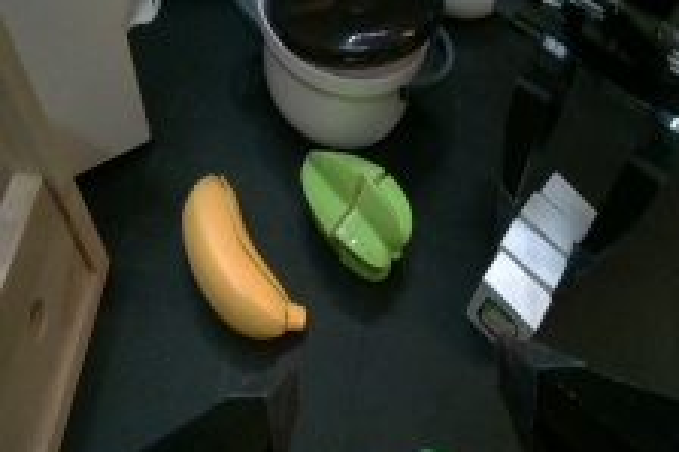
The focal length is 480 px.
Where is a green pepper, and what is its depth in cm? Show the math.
Pixel: (365, 210)
Edge pixels: (321, 231), (395, 184)
Size in the image = sqrt((395 - 321)**2 + (231 - 184)**2) = 88 px
Real size ~ 5.1 cm
Depth = focal length * real size / size in the image = 480 * 5.1 / 88 = 27.8 cm
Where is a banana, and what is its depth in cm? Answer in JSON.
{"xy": [234, 256], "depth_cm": 26.7}
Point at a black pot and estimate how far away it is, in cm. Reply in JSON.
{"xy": [359, 37], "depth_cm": 29.5}
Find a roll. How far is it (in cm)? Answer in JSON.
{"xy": [550, 244], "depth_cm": 29.4}
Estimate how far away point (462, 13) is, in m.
0.43
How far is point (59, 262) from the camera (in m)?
0.23
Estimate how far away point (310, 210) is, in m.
0.33
